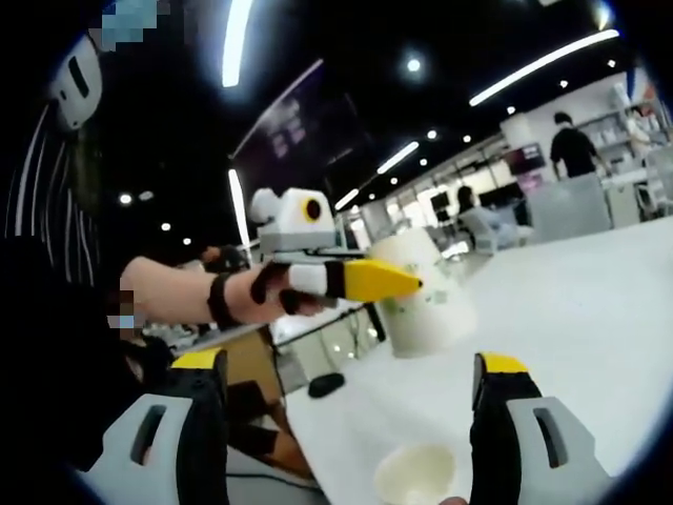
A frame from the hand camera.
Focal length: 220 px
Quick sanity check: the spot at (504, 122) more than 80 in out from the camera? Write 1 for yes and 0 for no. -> 1
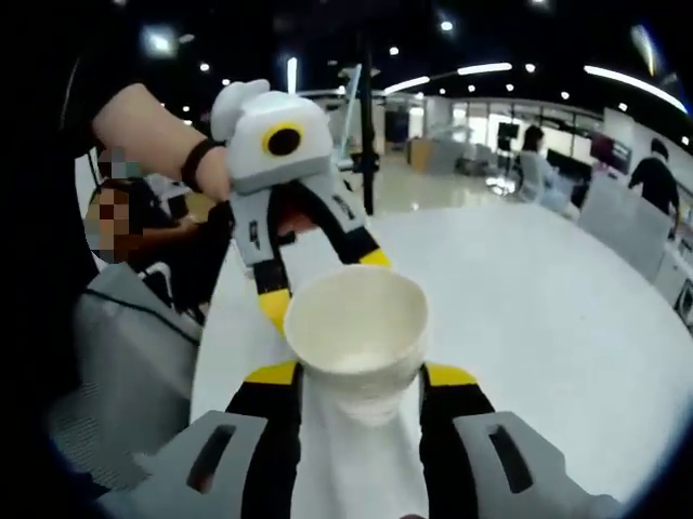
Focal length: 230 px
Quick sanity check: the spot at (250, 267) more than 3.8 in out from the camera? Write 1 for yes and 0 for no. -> 1
